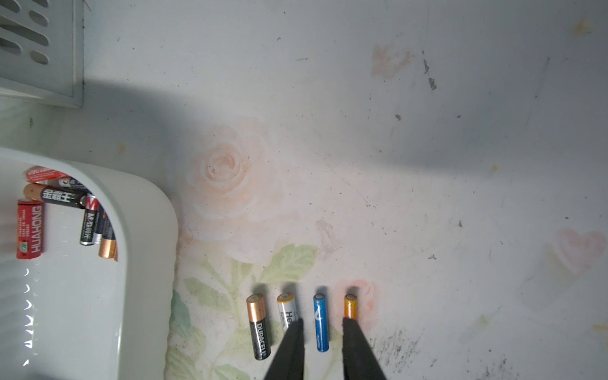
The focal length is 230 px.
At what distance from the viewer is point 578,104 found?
0.522 ft

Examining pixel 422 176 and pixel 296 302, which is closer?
pixel 422 176

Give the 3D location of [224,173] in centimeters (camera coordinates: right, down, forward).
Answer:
(-6.5, -1.3, 19.7)

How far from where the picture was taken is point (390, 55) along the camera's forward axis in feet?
0.570

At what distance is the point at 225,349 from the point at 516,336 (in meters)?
0.246

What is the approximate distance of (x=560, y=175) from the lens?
0.538ft

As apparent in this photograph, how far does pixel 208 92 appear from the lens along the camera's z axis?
0.194 metres

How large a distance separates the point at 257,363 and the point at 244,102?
0.211 meters

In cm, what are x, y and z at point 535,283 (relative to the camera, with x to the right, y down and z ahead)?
(18.2, 6.8, 17.2)

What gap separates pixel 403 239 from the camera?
18.3 centimetres

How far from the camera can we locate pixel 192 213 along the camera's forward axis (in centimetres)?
20.3

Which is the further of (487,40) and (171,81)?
(171,81)

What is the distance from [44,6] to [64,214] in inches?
5.89

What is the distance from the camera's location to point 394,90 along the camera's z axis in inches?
6.90

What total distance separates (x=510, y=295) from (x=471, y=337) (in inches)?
1.75

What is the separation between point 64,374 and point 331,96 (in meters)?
0.345

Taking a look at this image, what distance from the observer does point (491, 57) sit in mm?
165

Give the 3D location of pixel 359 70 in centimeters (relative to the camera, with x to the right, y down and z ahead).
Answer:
(4.3, -8.5, 17.8)

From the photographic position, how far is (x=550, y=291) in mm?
171

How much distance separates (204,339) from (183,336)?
0.066 feet
